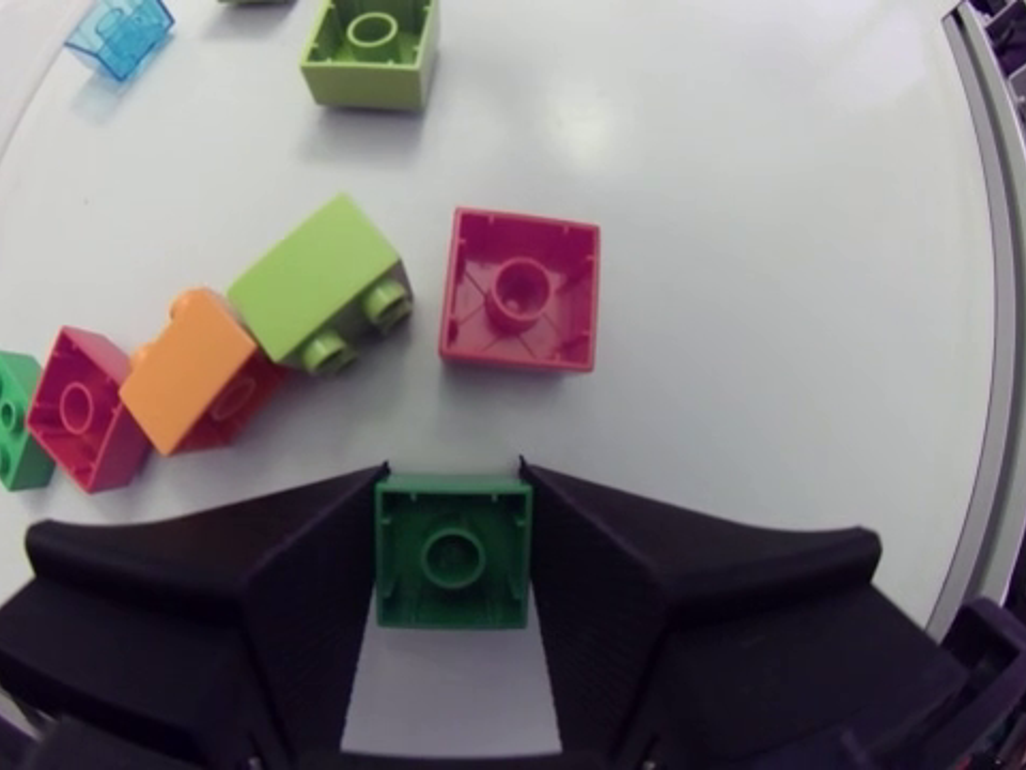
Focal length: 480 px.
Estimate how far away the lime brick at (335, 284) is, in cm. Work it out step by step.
True size ≈ 3.1 cm
Opposite edges: (262, 345), (388, 242)
Size in pixels = sqrt((388 - 262)^2 + (345 - 242)^2) = 163 px
Depth = focal length * true size / size in pixels = 480 * 3.1 / 163 = 9.1 cm
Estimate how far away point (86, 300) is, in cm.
12.1
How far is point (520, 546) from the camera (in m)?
0.09
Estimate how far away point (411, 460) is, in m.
0.12
